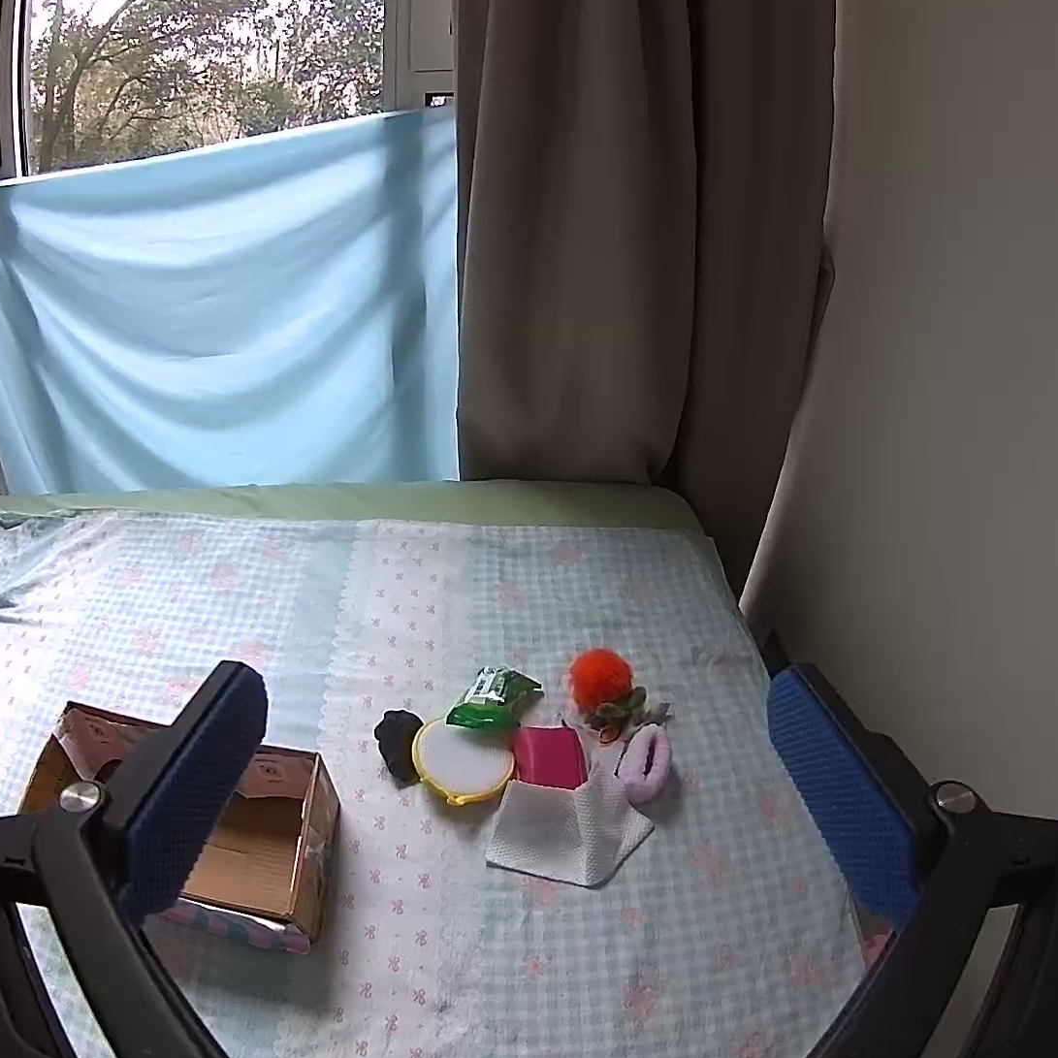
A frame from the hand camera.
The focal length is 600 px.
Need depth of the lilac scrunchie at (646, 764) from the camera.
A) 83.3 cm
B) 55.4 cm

B

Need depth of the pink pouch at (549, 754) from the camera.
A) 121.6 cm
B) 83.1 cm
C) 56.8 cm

C

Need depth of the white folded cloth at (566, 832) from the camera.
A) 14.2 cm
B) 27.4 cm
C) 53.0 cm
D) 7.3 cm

C

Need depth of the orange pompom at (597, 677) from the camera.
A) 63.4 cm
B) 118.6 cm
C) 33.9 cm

A

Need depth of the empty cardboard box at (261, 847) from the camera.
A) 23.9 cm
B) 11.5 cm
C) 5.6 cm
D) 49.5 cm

D

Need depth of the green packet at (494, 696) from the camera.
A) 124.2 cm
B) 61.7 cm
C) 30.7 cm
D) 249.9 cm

B

